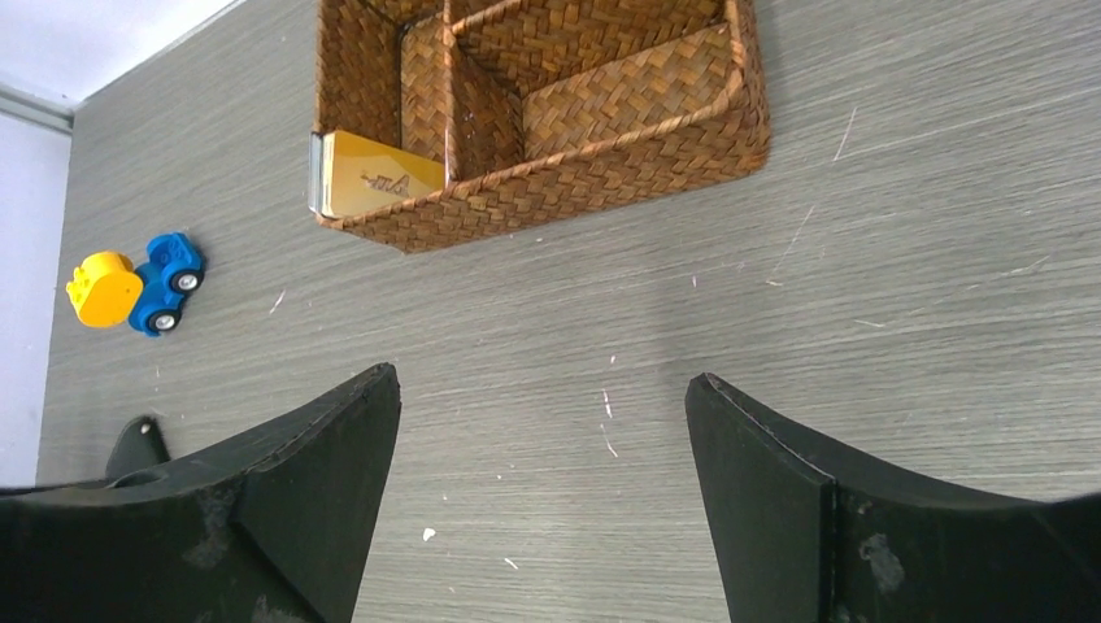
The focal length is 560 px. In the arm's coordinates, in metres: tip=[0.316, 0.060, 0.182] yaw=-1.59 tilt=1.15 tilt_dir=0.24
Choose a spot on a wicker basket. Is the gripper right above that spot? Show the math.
Wicker basket: at (583, 104)
Going straight down, the gripper lands at: (707, 402)
Gap right in the picture: about -0.067 m
Gap up in the picture: about 0.187 m
Picture right, in the arm's axes = (cos(yaw), sin(yaw)) = (cos(-1.59), sin(-1.59)) = (-0.019, -1.000)
Picture up, in the arm's axes = (-sin(yaw), cos(yaw)) = (1.000, -0.019)
Move = gap right * picture right + gap up * picture up = -0.067 * (-0.019, -1.000) + 0.187 * (1.000, -0.019) = (0.188, 0.063) m
Goal = tip + move = (0.316, 0.060) + (0.188, 0.063) = (0.504, 0.123) m
Length of the move = sqrt(0.188^2 + 0.063^2) = 0.198 m
Lined up (within 0.02 m)? 0.198 >= 0.02, so no
